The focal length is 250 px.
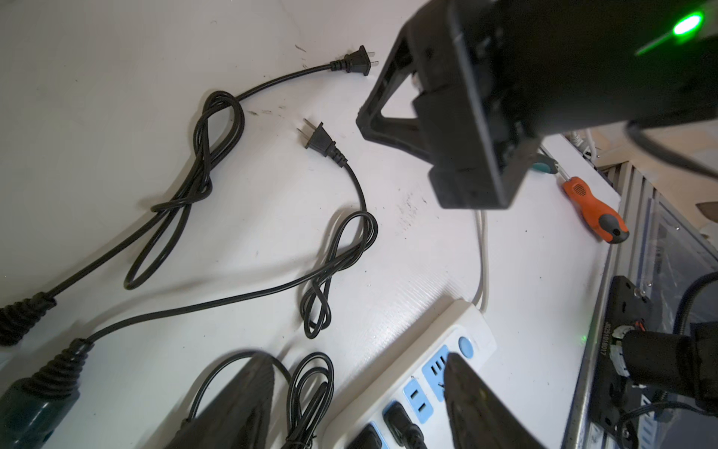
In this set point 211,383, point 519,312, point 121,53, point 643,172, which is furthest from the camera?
point 643,172

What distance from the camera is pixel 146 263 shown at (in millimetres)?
200

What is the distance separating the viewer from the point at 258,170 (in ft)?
0.798

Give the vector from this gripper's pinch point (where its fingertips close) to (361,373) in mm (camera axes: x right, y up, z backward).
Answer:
(4, -82, -141)

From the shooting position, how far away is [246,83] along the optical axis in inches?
10.11

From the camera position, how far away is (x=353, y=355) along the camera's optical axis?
9.34 inches

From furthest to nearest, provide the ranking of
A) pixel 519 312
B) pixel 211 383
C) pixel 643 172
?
pixel 643 172 > pixel 519 312 > pixel 211 383

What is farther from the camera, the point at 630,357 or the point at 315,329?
the point at 630,357

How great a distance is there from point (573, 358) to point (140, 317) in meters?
0.470

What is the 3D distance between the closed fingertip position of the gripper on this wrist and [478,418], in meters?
0.043

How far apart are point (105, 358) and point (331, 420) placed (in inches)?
7.06

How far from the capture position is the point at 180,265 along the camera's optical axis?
8.15 inches

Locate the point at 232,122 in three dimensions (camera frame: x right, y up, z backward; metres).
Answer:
(-0.122, 0.092, -0.245)

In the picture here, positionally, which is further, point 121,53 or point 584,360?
point 584,360

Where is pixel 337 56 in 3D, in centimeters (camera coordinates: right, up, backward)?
(-2.5, 18.6, -29.9)

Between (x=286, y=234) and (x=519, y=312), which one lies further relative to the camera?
(x=519, y=312)

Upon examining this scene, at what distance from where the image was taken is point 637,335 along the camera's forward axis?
320 mm

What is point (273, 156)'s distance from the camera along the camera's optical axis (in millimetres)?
250

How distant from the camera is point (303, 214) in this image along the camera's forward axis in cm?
24.8

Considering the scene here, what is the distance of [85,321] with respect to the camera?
182 millimetres

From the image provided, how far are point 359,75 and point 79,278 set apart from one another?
0.313 meters

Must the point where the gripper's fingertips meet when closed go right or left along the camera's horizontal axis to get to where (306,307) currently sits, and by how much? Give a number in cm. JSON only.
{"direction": "left", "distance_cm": 4.8}

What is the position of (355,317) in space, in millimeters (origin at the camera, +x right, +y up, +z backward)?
(-2, -86, -245)

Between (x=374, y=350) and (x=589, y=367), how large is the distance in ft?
0.992

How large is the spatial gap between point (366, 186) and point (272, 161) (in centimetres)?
10.0

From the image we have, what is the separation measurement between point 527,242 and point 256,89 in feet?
1.219

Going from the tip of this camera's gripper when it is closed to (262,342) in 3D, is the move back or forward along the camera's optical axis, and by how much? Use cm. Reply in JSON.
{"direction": "forward", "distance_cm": 12.0}
